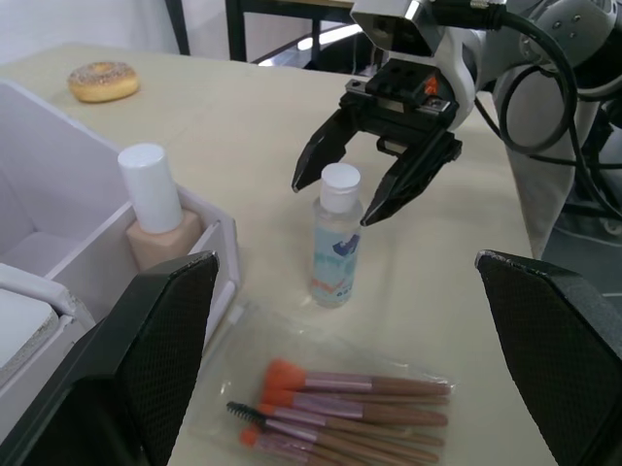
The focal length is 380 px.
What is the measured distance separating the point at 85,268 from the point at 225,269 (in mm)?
85

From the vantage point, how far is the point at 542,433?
0.07 m

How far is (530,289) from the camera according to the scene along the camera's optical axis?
3.07 inches

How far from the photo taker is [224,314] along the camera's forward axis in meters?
0.26

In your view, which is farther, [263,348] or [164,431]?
[263,348]

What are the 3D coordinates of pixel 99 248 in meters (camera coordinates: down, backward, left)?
(0.010, -0.204, 0.112)

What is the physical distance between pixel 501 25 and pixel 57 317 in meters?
0.24

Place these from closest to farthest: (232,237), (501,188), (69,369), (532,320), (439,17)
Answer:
(69,369)
(532,320)
(439,17)
(232,237)
(501,188)

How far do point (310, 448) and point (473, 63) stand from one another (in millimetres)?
261

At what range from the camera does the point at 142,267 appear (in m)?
0.23

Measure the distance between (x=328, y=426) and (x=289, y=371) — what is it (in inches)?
1.56

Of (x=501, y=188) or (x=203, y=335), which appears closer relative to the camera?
(x=203, y=335)

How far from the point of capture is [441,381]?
23.6 centimetres

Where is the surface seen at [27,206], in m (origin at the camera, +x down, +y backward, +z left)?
(-0.017, -0.277, 0.206)

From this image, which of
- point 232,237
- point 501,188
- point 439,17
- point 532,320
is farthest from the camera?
point 501,188

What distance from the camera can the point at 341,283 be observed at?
26.2 centimetres

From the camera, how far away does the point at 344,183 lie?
21.7 cm

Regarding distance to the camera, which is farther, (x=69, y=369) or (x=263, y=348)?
(x=263, y=348)

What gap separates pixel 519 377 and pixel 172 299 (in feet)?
0.24

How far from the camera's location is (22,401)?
108 millimetres

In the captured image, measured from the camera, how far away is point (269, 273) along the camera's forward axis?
0.30 metres

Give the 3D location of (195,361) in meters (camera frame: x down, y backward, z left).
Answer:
(0.029, -0.083, 0.025)
